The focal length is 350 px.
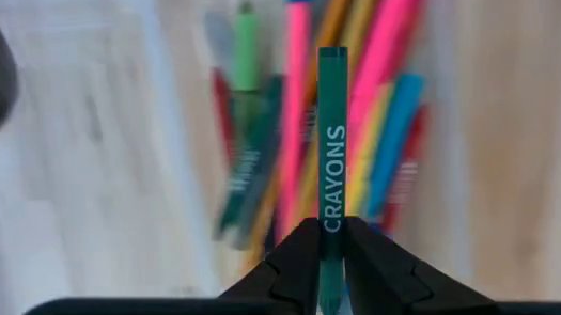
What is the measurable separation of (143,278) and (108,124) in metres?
0.107

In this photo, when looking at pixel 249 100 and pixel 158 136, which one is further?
pixel 158 136

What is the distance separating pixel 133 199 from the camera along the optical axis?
9.09 inches

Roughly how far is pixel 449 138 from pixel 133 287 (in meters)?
0.228

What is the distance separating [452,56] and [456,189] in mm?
64

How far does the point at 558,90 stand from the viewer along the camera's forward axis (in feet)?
0.477

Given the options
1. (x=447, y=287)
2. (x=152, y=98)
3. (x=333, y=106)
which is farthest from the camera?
(x=152, y=98)

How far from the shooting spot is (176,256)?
0.229m

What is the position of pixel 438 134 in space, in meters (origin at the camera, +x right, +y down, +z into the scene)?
(0.077, -0.011, 0.165)

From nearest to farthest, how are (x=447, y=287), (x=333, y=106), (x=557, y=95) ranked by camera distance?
(x=447, y=287)
(x=333, y=106)
(x=557, y=95)

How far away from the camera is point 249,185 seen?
0.169 meters

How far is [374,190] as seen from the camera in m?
0.158

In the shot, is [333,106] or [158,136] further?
[158,136]

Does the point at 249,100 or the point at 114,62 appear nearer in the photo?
the point at 249,100

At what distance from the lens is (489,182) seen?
16.1 cm

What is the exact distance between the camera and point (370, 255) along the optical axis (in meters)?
0.075

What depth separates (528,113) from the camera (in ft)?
0.494

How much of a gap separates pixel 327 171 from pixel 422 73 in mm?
101

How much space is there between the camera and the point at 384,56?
0.142 m

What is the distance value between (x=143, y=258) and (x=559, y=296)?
24.5 centimetres

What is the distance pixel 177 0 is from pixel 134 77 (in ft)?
0.171

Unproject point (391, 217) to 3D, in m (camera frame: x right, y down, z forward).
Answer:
(0.057, 0.030, 0.172)

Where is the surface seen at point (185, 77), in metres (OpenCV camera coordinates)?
(-0.054, -0.045, 0.202)
